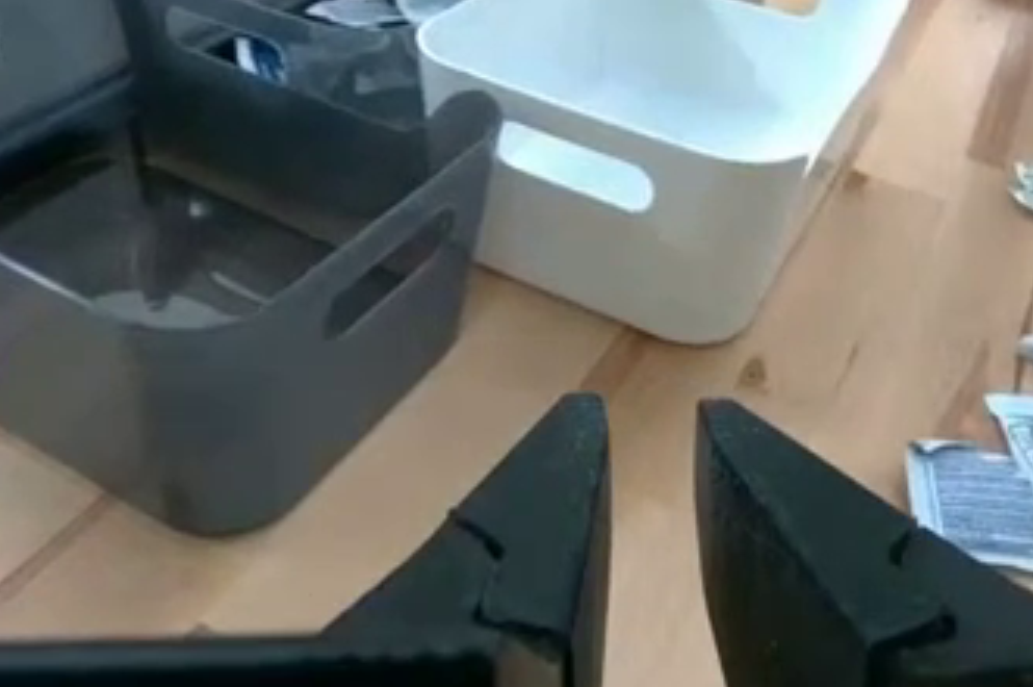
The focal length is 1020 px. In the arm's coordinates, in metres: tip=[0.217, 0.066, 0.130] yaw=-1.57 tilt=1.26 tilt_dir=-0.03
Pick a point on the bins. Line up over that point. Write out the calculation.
Bins: at (638, 248)
Spot straight below the gripper: below the picture
Error right in the picture ≈ 0.023 m
Error up in the picture ≈ 0.201 m
Picture right, in the arm's axes = (cos(yaw), sin(yaw)) = (cos(-1.57), sin(-1.57)) = (0.001, -1.000)
Picture up, in the arm's axes = (-sin(yaw), cos(yaw)) = (1.000, 0.001)
Move = error right · picture right + error up · picture up = 0.023 · (0.001, -1.000) + 0.201 · (1.000, 0.001) = (0.201, -0.023) m
Goal = tip + move = (0.217, 0.066) + (0.201, -0.023) = (0.418, 0.043) m
Length of the move = √(0.201² + (-0.023)²) = 0.202 m
Already lined up (within 0.02 m)? 0.202 ≥ 0.02, so no
